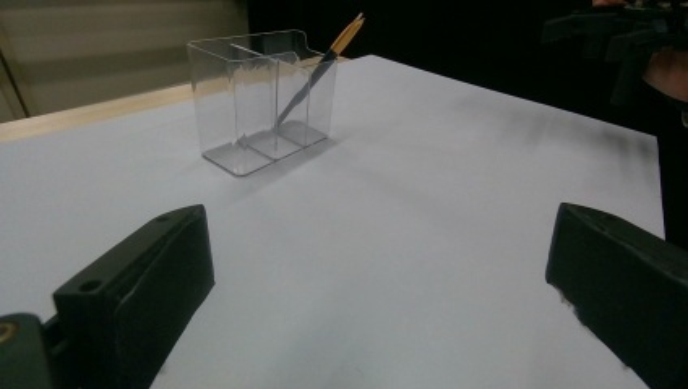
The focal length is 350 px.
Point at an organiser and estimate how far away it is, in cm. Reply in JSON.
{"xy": [262, 76], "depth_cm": 27.7}
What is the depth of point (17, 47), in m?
1.110
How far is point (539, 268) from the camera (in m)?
0.257
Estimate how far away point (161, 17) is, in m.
1.406
